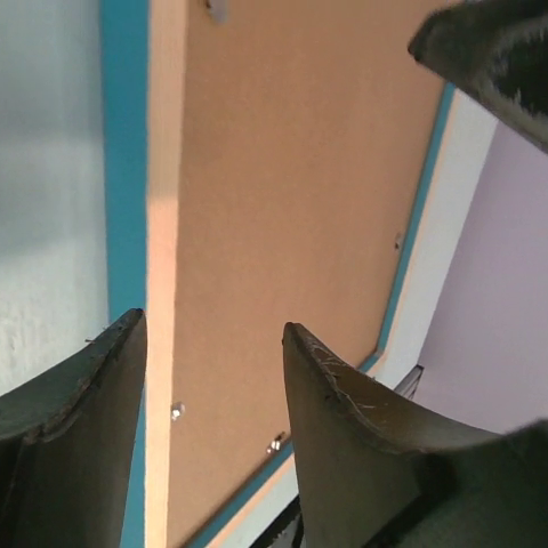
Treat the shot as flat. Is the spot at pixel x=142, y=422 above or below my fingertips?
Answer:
below
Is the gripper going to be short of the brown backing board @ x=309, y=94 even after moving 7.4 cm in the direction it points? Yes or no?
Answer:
yes
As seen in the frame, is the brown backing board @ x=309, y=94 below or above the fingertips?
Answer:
above
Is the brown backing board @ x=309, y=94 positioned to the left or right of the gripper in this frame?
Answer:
right
